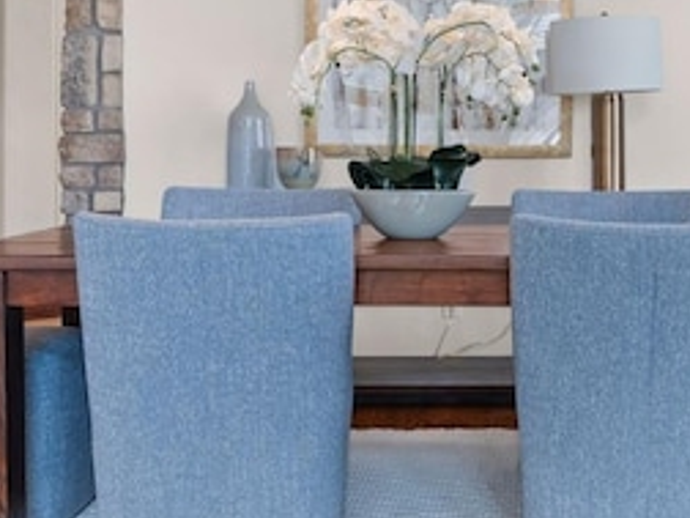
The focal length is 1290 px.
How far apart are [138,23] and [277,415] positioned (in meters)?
2.84

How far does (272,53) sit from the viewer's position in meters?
5.02

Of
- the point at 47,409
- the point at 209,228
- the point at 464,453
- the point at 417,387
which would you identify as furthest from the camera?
the point at 417,387

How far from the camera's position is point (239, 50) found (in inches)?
198

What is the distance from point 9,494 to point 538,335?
120cm

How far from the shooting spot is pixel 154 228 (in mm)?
2463

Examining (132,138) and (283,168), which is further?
(132,138)

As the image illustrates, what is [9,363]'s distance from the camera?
2.84m

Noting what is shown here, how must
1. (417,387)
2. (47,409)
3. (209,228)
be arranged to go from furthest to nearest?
(417,387)
(47,409)
(209,228)

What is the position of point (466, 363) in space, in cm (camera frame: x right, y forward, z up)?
(48, 504, -40)

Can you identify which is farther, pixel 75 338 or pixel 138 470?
pixel 75 338

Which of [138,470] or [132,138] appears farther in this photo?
[132,138]

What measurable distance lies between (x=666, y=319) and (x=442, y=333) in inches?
109

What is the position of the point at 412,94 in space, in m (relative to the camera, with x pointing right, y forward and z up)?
(0.17, 3.15, 0.40)

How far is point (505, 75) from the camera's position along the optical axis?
2.90 metres

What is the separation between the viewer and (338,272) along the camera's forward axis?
8.31 ft

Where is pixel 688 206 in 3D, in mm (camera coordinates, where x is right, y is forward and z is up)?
(920, 3405, 139)

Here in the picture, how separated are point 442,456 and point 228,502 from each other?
4.62ft

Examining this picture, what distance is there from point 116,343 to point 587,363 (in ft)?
2.99

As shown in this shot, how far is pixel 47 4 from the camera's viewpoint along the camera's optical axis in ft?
25.2

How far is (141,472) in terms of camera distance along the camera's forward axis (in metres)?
2.59

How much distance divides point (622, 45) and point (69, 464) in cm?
226

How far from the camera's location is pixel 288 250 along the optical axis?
247cm
